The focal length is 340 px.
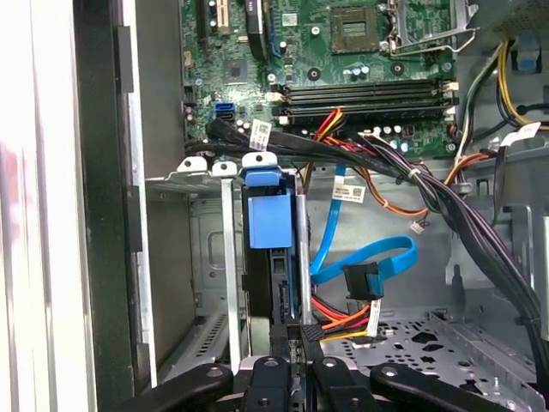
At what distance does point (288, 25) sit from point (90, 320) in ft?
0.935

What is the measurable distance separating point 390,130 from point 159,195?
0.200 metres

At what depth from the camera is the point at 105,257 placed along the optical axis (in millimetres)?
157

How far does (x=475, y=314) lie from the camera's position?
0.963 ft

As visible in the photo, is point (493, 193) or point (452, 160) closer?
point (493, 193)

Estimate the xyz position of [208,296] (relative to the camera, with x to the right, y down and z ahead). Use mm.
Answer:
(-61, 84, 328)

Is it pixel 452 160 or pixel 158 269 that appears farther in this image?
pixel 452 160

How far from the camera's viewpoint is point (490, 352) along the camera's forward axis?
23.2cm

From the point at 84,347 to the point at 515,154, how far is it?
1.340 feet

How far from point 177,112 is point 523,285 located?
277 mm

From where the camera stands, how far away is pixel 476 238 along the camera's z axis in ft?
0.667

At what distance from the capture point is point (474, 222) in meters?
0.219

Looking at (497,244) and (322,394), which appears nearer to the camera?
(322,394)

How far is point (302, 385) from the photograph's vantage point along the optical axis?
0.403 ft

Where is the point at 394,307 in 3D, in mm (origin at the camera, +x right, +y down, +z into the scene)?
(116, 93, 323)

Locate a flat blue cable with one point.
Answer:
(401, 261)

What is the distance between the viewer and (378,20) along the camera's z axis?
30.3 cm

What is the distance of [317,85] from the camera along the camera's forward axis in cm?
30.6
